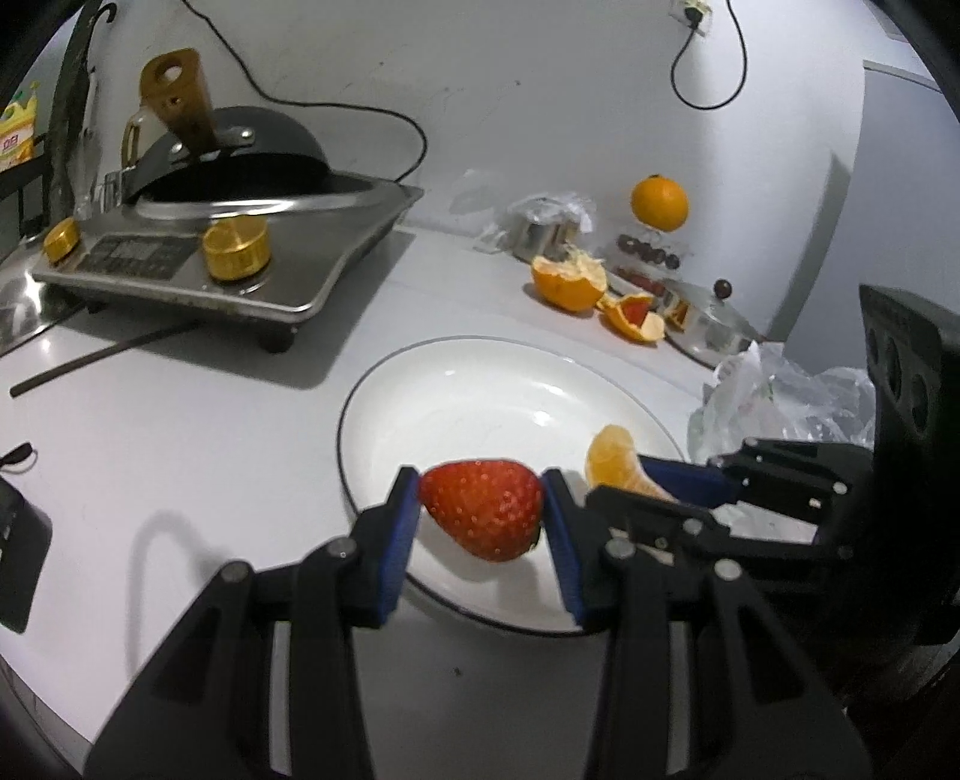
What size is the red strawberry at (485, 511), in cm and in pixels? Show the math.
Physical size ≈ 3.6 cm
Endpoints: (426, 511), (542, 511)
Apparent size = 542 − 426 = 116 px
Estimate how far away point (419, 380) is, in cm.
20.7
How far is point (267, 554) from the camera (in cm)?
12.3
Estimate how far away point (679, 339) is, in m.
0.426
